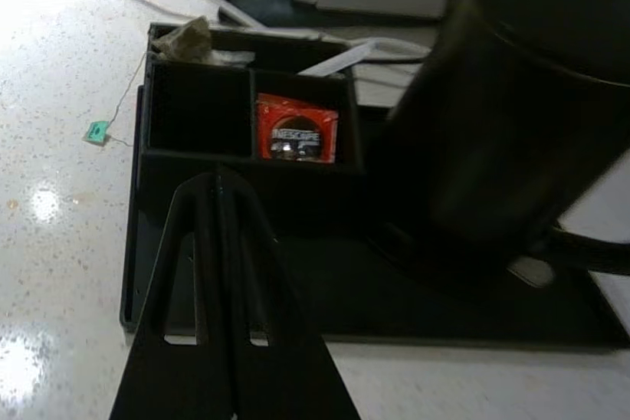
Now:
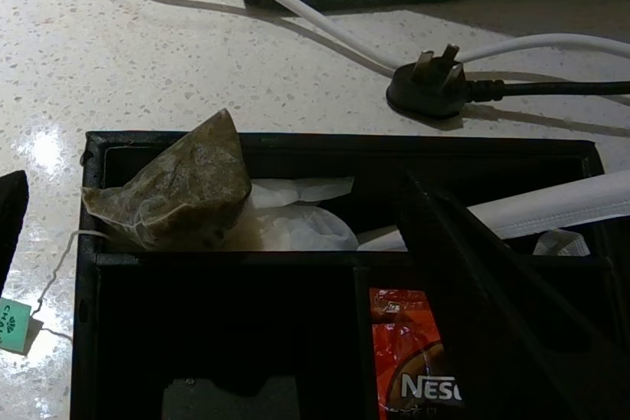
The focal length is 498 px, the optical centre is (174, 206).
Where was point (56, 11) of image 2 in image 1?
[114, 14]
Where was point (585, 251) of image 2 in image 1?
[342, 77]
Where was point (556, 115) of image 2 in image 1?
[381, 79]
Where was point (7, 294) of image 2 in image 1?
[93, 123]
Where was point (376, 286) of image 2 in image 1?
[263, 92]
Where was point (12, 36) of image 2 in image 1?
[90, 24]
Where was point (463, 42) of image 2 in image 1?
hidden
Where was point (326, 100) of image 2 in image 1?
hidden
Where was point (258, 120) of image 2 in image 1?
hidden
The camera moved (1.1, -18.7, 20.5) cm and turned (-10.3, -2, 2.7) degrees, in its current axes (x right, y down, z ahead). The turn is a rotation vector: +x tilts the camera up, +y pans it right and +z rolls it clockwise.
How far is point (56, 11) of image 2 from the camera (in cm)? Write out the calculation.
In image 1: (114, 14)
Lens distortion: small
Corrected for the turn = (114, 14) rotated by (10.3, 2, -2.7) degrees = (115, -94)
Shift in y = -94 − 11 = -105 px
Pixels from centre = -94 − 206 = -300 px
Depth = (focal length × move down − pixels from centre × move ahead) / shift = (498 × (-18.7) − (-300) × 20.5) / (-105) = (-9312.6 − (-6150)) / (-105) = -3162.6 / (-105) = 30.1 cm
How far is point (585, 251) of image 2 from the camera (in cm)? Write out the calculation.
In image 1: (342, 77)
Lens distortion: small
Corrected for the turn = (342, 77) rotated by (10.3, 2, -2.7) degrees = (365, -36)
Shift in y = -36 − 251 = -287 px
Pixels from centre = -36 − 206 = -242 px
Depth = (focal length × move down − pixels from centre × move ahead) / shift = (498 × (-18.7) − (-242) × 20.5) / (-287) = (-9312.6 − (-4961)) / (-287) = -4351.6 / (-287) = 15.2 cm
